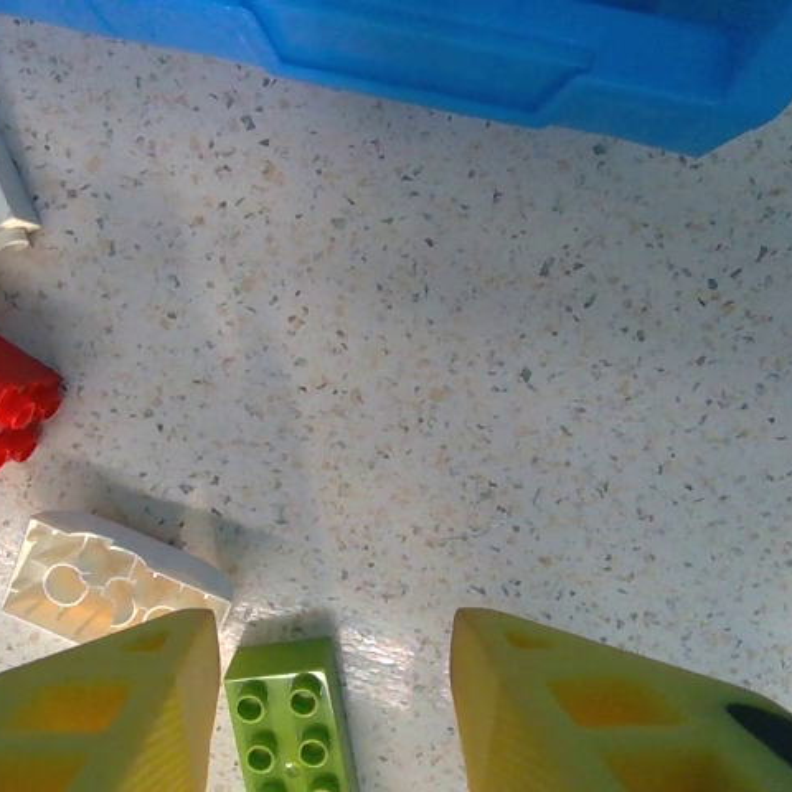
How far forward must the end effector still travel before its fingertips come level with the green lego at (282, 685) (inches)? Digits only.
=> 2.6
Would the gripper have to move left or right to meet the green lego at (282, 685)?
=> left
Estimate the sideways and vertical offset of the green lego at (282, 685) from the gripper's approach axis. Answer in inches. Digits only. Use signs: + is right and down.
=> [-0.5, 3.4]
